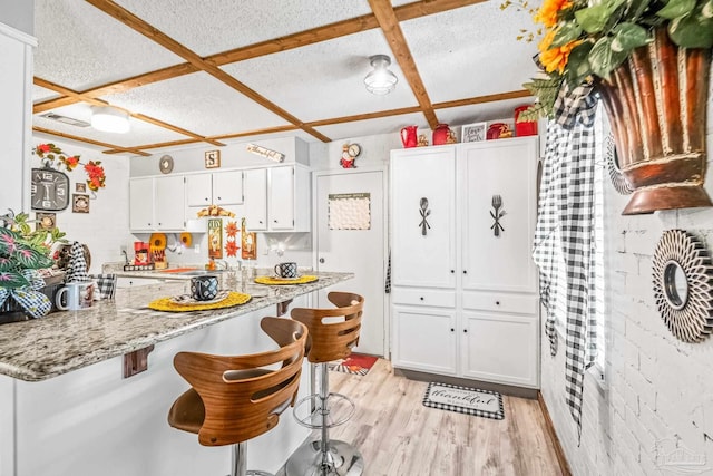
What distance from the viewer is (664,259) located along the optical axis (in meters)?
0.86

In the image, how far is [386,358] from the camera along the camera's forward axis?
362 cm

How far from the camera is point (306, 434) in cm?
216

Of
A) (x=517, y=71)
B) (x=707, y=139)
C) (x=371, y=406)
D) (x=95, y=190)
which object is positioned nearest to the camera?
(x=707, y=139)

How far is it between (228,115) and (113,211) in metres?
2.56

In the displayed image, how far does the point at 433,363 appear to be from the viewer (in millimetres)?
3020

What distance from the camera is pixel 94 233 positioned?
164 inches

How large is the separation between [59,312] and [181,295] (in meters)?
0.39

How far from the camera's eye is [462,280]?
9.65ft

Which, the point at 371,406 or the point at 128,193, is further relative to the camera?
the point at 128,193

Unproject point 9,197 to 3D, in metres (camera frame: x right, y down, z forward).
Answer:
(-1.40, -0.16, 1.33)

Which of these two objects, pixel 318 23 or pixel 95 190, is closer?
pixel 318 23

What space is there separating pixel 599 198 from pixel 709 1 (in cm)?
95

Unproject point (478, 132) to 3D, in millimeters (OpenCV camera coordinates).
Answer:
(1089, -945, 2959)

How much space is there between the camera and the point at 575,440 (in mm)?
1715

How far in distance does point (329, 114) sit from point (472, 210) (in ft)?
5.07

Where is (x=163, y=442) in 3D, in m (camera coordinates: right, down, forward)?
(-0.72, 0.76, 1.24)

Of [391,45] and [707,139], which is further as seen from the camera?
[391,45]

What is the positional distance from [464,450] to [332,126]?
2923 mm

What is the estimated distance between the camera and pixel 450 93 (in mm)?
2566

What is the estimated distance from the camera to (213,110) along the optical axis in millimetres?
2893

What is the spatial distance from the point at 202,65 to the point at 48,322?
1.75 m

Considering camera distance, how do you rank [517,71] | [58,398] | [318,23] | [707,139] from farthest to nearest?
1. [517,71]
2. [318,23]
3. [58,398]
4. [707,139]
